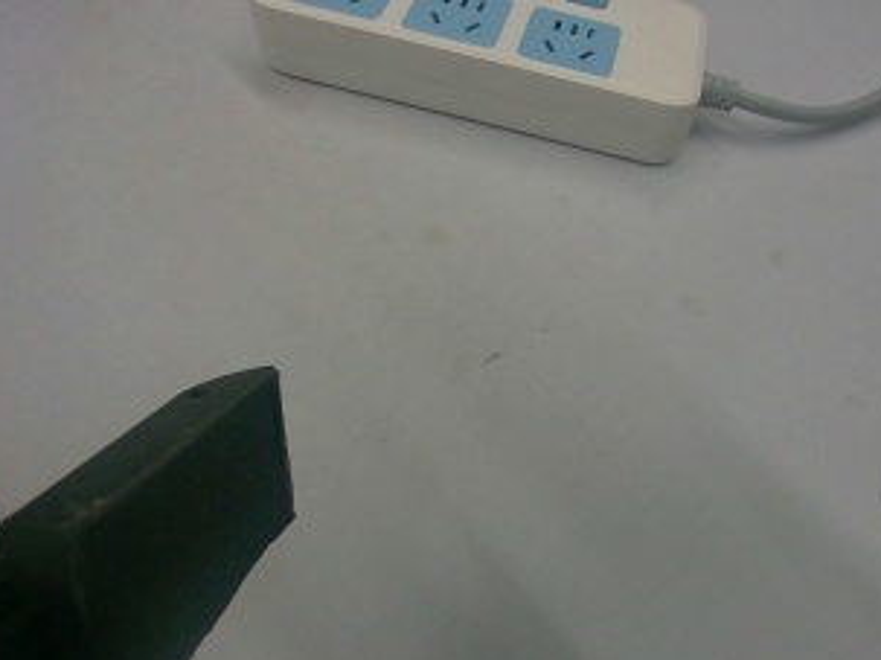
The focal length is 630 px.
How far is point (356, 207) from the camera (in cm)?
21.3
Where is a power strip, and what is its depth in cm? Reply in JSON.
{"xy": [574, 71], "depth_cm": 22.1}
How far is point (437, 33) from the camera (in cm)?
22.1
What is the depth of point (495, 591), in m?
0.155
